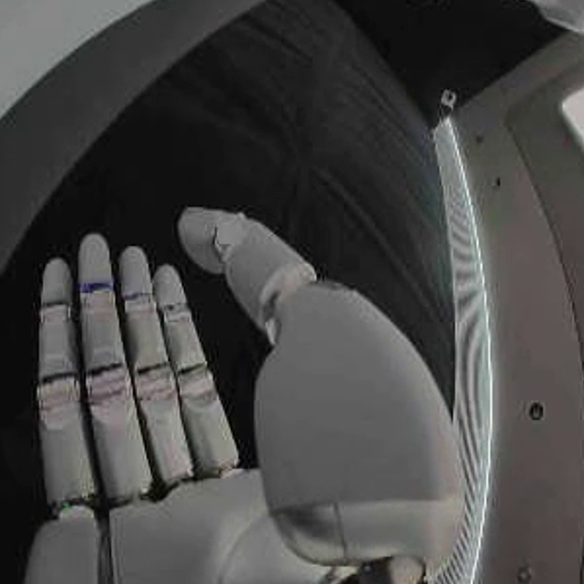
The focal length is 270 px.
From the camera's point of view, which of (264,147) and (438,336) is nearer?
(264,147)

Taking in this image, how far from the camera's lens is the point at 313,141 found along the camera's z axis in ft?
3.59

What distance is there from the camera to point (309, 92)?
3.922 feet

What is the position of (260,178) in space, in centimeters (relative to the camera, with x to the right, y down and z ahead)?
(-9.4, -29.7, 83.1)

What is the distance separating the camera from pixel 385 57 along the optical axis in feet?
8.12

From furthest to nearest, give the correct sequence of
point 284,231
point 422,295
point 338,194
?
point 422,295 > point 338,194 > point 284,231

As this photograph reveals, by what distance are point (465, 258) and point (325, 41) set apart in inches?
65.36

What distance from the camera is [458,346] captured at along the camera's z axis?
5.389 ft

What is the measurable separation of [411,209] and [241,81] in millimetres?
1225

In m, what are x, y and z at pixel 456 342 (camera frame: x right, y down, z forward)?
(1.154, 0.256, 1.668)

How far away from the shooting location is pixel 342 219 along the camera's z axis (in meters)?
1.09

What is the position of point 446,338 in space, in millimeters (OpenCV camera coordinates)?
(994, 217, 1551)

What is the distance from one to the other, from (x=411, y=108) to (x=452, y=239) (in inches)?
48.99

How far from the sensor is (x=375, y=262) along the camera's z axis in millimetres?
1180

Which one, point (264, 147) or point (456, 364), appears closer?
point (264, 147)

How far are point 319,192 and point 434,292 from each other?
1.01m

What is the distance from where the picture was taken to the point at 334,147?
119.8cm

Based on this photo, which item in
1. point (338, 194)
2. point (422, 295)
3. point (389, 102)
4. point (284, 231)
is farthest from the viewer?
point (389, 102)

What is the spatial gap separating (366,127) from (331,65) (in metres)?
0.39

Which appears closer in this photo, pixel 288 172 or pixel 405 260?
pixel 288 172

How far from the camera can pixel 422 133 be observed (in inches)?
97.52

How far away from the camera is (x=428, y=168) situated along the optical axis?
87.22 inches

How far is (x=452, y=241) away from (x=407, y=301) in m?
1.20
